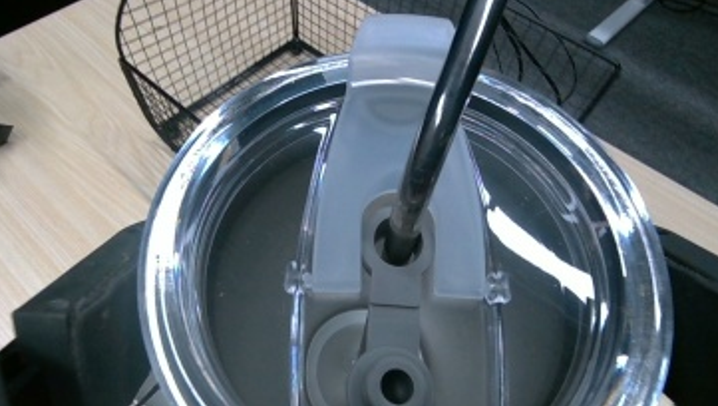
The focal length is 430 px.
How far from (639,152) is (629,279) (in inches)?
58.40

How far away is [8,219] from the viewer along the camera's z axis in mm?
377

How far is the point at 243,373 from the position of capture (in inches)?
2.98

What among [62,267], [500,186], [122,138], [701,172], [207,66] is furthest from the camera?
[701,172]

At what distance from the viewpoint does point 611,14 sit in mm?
1626

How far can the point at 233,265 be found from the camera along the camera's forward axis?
83 millimetres

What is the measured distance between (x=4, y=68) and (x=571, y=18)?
70.25 inches

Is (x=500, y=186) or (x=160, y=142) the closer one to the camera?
(x=500, y=186)

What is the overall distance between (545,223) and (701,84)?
72.55 inches

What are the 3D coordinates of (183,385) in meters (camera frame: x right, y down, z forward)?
(-0.026, 0.027, 0.062)

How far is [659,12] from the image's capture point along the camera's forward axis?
1.70m

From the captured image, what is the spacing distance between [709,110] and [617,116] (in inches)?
12.59

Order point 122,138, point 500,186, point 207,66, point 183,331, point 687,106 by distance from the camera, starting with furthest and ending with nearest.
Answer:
point 687,106
point 207,66
point 122,138
point 500,186
point 183,331

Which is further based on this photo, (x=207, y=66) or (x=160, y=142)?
(x=207, y=66)

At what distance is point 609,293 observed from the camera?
75 millimetres

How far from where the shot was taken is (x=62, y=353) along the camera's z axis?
0.06m

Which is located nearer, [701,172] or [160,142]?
[160,142]

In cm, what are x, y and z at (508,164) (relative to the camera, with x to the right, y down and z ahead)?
(3.1, -0.8, 9.0)

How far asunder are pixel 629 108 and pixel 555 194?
1.59 metres

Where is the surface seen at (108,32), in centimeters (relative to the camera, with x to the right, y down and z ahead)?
(-30.4, -20.6, 51.3)

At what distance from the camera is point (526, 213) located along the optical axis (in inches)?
3.46

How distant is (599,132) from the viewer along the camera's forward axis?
52.91 inches

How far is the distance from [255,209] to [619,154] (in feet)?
1.60
